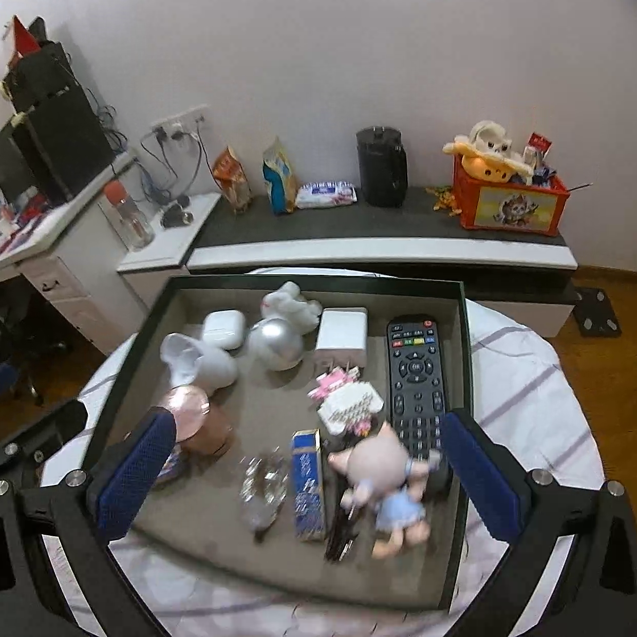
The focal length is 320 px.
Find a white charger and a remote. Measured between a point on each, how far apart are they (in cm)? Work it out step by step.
White charger: at (344, 327), depth ~ 26.1 cm
Remote: at (415, 367), depth ~ 23.8 cm
Offset across the image ~ 6.3 cm
Depth offset = 26.1 - 23.8 = 2.3 cm
Total distance = sqrt(offset across the image**2 + depth offset**2) = sqrt(6.3**2 + 2.3**2) = 6.7 cm
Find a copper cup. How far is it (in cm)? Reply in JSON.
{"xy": [204, 429], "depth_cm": 20.8}
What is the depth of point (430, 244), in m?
0.785
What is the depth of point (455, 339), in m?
0.239
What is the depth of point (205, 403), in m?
0.215
